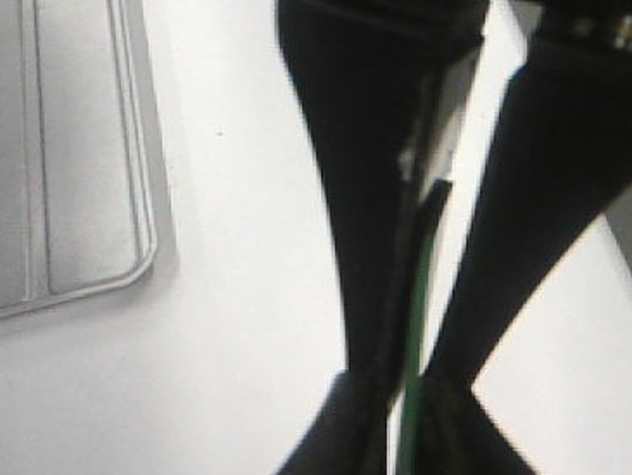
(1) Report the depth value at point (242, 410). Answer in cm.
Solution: 32.0 centimetres.
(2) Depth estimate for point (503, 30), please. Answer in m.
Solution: 0.411 metres.
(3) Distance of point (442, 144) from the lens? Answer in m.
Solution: 0.120 metres.
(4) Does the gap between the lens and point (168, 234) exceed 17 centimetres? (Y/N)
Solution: Y.
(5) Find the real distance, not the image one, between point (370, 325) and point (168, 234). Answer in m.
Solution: 0.240 metres.
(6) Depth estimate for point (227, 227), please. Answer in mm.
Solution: 359 millimetres.
